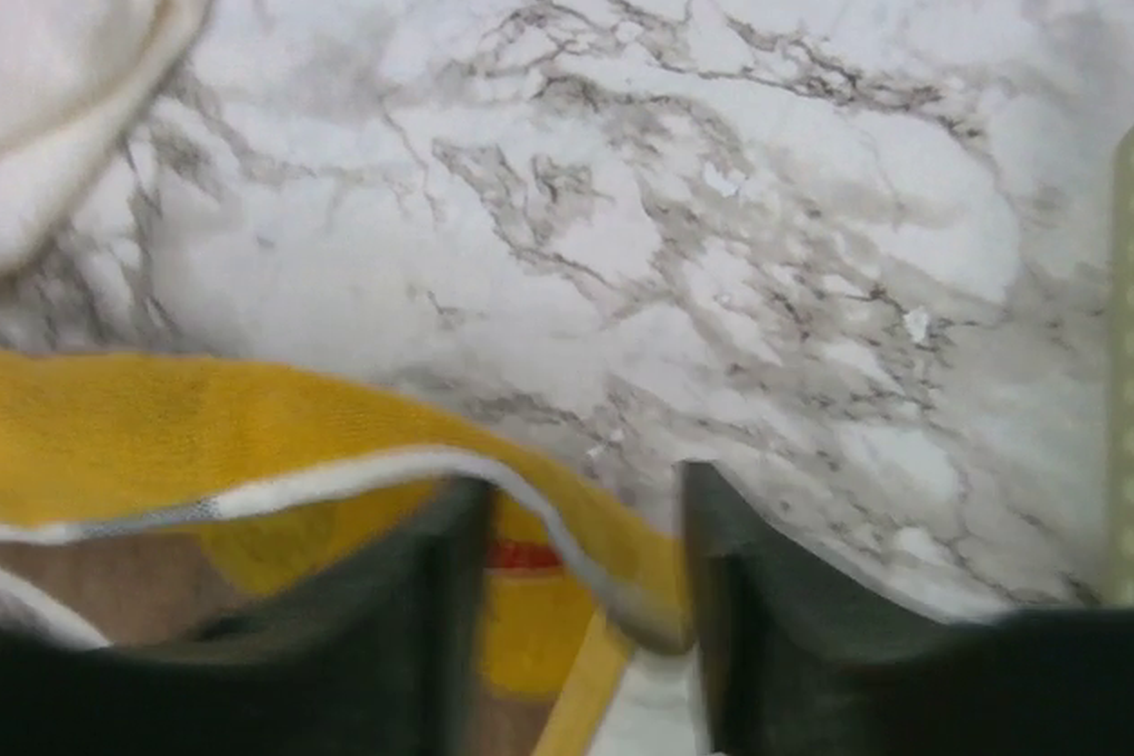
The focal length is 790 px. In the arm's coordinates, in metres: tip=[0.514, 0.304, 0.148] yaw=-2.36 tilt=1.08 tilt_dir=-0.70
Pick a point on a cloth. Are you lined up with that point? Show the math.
Cloth: pixel (20, 37)
Going straight down, the gripper lands at: (663, 500)
Error right in the image ≈ -0.255 m
Error up in the image ≈ 0.187 m
Image right, in the arm's axes = (cos(yaw), sin(yaw)) = (cos(-2.36), sin(-2.36)) = (-0.710, -0.704)
Image up, in the arm's axes = (-sin(yaw), cos(yaw)) = (0.704, -0.710)
Move = error right × image right + error up × image up = -0.255 × (-0.710, -0.704) + 0.187 × (0.704, -0.710) = (0.313, 0.047) m
Target = tip + move = (0.514, 0.304) + (0.313, 0.047) = (0.827, 0.351) m
Length of the move = √(0.313² + 0.047²) = 0.317 m
Lined up (within 0.02 m)? 0.317 ≥ 0.02, so no
